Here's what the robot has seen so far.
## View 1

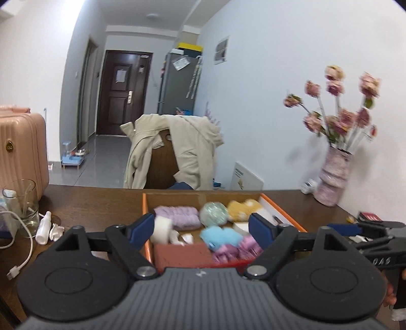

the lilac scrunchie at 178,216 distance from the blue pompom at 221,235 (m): 0.106
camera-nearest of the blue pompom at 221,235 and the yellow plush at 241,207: blue pompom
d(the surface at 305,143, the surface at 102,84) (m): 4.465
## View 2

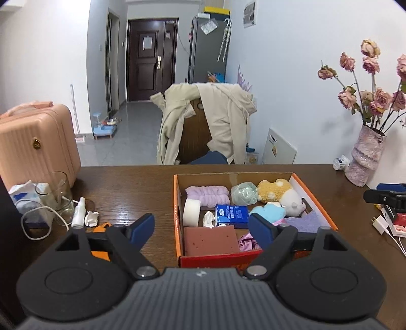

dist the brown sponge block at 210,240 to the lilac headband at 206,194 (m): 0.132
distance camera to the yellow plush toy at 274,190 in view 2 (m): 0.458
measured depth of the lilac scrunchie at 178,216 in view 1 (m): 0.416
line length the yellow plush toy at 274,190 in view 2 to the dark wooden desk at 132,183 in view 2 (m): 0.387
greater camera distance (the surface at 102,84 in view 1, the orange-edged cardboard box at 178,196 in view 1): surface at 102,84 in view 1
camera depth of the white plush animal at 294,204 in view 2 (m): 0.409
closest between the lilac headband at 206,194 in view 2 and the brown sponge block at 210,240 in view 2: brown sponge block
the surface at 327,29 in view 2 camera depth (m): 0.673
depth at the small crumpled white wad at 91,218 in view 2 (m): 0.358
